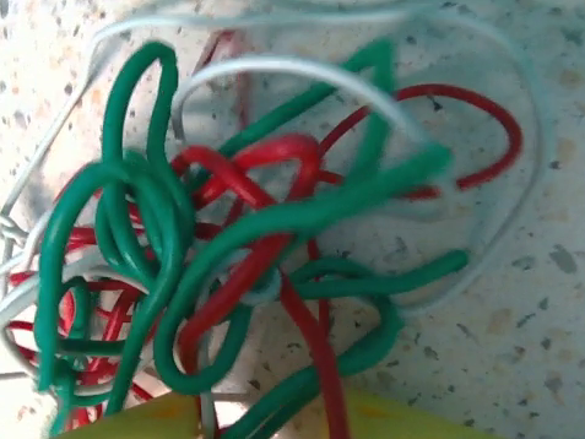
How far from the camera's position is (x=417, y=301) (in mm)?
90

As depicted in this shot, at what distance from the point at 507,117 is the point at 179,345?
6.6 cm

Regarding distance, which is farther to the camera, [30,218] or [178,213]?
[30,218]

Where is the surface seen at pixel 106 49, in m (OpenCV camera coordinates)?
(-0.043, -0.039, 0.108)

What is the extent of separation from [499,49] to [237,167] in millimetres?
49

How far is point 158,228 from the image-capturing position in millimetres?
79

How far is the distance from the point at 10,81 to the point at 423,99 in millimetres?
100

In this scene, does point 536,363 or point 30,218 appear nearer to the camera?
point 536,363

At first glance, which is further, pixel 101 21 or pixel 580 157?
pixel 101 21

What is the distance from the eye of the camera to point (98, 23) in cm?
10.8

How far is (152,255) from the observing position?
8.2 cm

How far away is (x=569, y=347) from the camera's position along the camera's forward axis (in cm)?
8.3

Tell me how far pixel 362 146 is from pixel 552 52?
34 mm

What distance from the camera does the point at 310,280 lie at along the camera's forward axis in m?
0.093

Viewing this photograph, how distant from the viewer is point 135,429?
71mm

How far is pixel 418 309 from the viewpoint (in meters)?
0.090

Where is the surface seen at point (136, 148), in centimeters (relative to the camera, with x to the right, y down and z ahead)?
(-3.5, -1.6, 10.6)

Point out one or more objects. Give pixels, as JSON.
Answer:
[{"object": "cables", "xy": [236, 240]}]
